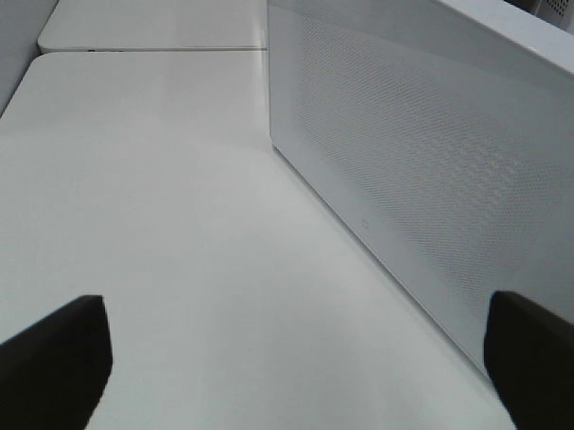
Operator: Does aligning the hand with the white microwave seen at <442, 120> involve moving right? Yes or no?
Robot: Yes.
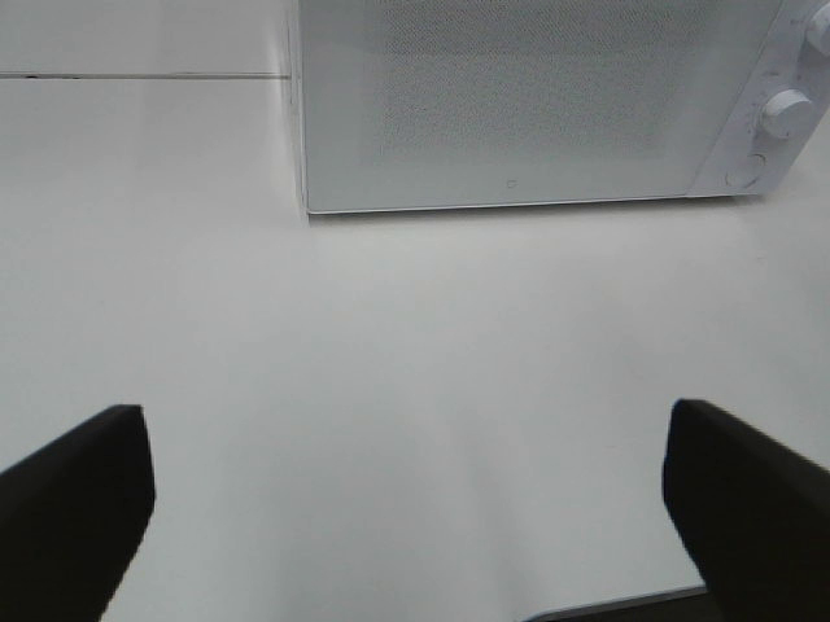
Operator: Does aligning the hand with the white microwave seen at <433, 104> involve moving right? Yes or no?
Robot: Yes.
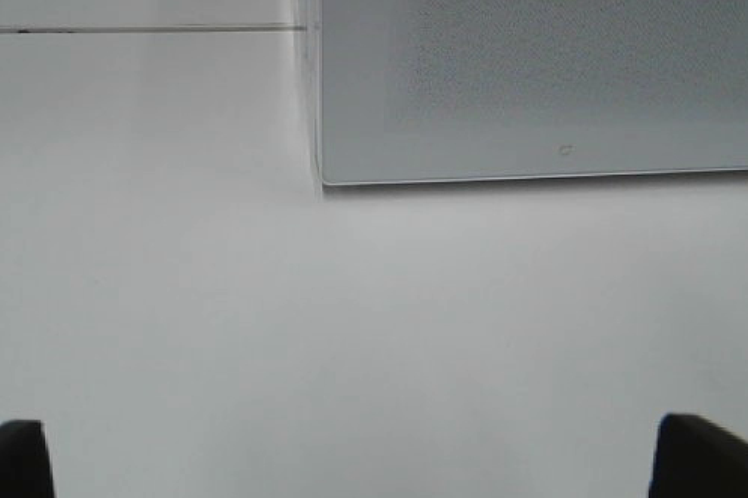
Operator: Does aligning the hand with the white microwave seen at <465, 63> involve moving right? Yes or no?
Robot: Yes.
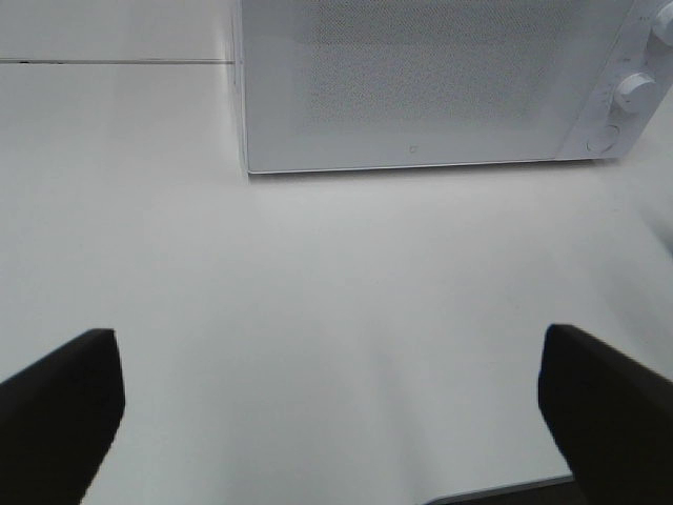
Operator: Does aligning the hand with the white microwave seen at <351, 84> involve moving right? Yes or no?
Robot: Yes.
